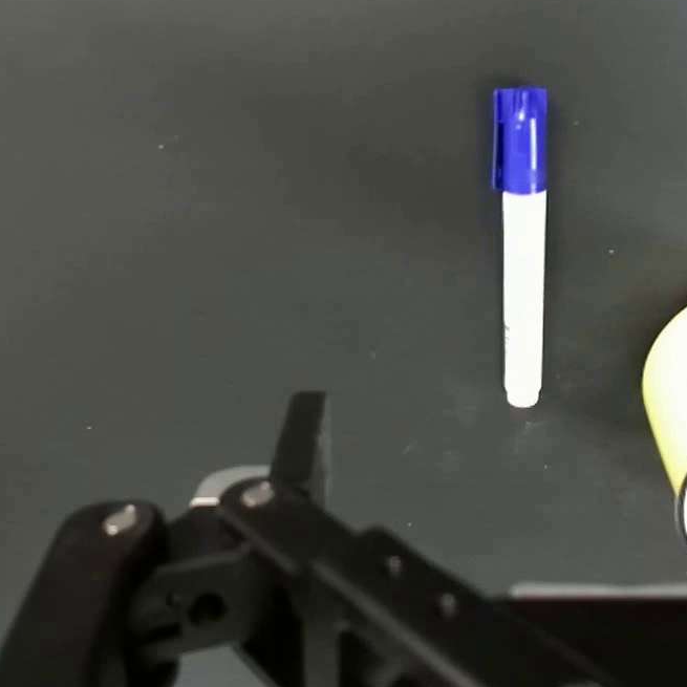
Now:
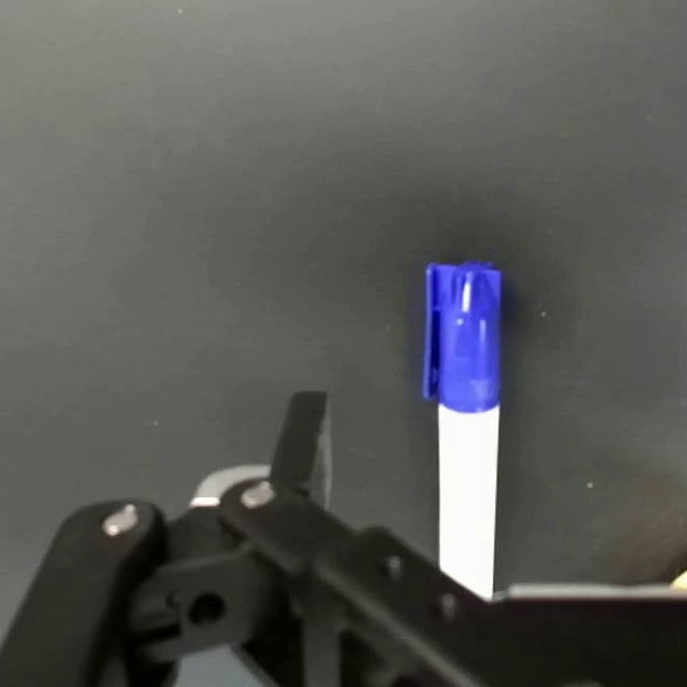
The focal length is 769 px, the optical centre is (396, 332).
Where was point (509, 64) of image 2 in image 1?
out of view
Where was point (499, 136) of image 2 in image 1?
out of view
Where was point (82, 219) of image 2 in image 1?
[246, 70]
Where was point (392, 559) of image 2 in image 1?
on the gripper
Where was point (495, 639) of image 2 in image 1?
on the gripper
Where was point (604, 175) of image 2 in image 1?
[619, 13]
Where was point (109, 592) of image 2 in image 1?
on the gripper
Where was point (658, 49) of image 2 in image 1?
out of view
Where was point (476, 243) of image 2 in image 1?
[528, 71]
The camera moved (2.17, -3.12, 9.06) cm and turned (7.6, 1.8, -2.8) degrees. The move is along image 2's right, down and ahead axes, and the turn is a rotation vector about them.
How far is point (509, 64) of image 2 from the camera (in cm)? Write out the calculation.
In image 1: out of view, so can't triangulate
Depth by eye ≈ 18.2 cm
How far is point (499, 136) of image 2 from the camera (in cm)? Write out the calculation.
In image 1: out of view, so can't triangulate
Depth by eye ≈ 18.8 cm
